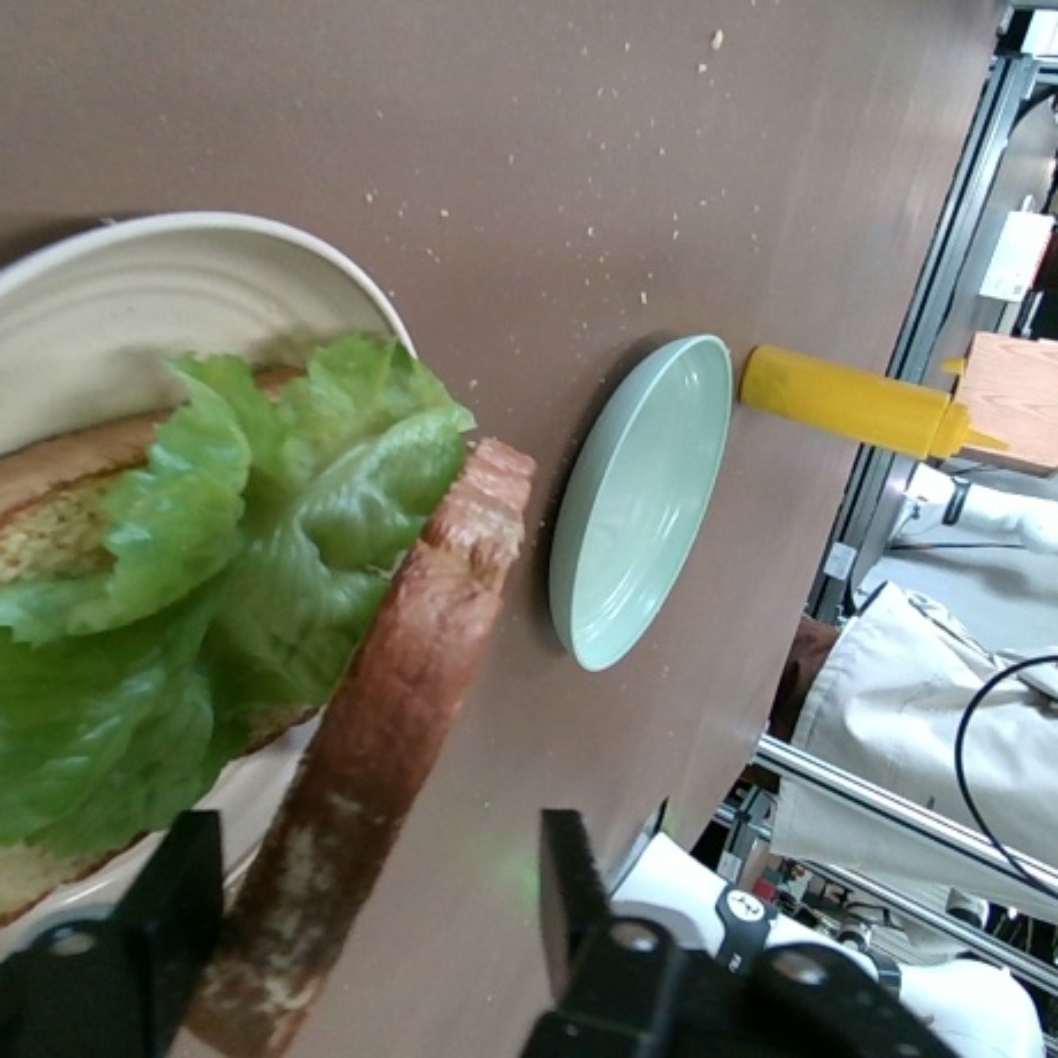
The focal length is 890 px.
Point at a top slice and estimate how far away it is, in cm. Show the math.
Position in the image: (382, 737)
Endpoints: (321, 729), (426, 780)
Size in pixels = sqrt((426 - 321)^2 + (780 - 729)^2) = 117 px
Real size: about 2.1 cm
Depth = focal length * real size / size in pixels = 890 * 2.1 / 117 = 16.0 cm
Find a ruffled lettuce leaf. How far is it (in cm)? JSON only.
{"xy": [189, 599], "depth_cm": 20.1}
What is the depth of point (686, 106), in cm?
42.0
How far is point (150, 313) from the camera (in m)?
0.204
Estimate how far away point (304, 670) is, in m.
0.243
